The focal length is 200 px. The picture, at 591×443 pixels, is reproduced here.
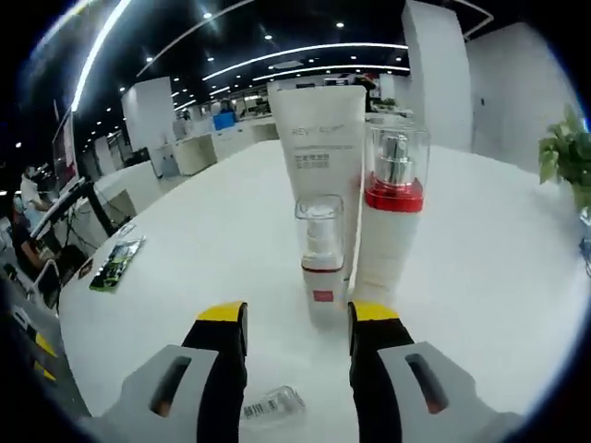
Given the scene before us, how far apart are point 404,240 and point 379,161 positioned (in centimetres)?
5.0

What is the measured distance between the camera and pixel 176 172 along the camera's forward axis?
11.416 feet

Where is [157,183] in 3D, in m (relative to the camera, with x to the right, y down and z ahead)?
(-1.444, -0.360, 1.626)

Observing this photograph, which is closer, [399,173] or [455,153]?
[399,173]

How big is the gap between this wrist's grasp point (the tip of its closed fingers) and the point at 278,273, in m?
0.103

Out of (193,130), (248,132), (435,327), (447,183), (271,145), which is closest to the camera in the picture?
(435,327)

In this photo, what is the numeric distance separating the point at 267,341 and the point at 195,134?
3.643m

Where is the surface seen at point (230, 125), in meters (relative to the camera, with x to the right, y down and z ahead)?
(-1.045, -1.445, 2.703)

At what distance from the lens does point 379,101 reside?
154.38 inches

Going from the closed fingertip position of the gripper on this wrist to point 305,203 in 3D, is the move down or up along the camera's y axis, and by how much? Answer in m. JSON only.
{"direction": "up", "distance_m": 0.064}

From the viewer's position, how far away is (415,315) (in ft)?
0.490

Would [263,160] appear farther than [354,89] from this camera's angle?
Yes

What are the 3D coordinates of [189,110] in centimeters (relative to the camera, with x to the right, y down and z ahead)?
(-298.3, -299.9, 423.6)

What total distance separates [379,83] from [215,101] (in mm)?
4739

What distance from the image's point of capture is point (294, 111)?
105 millimetres

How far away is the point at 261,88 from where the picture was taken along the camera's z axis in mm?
4809

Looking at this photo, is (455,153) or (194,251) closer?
(194,251)

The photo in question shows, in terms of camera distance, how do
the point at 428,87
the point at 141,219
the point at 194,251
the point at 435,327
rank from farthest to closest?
the point at 428,87
the point at 141,219
the point at 194,251
the point at 435,327

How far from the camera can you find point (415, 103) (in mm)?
1946

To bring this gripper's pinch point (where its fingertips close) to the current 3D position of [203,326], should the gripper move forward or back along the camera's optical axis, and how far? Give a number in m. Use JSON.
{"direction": "back", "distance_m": 0.059}

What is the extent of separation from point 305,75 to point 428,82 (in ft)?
14.091

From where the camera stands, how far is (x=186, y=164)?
3.151 m

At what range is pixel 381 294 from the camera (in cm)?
14.1

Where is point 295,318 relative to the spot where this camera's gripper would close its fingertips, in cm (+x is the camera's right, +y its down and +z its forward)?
(-1.2, 4.3, 4.4)

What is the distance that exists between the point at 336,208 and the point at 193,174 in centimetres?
386.1

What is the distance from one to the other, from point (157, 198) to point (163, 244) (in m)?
1.832

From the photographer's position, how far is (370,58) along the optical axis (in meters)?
3.809
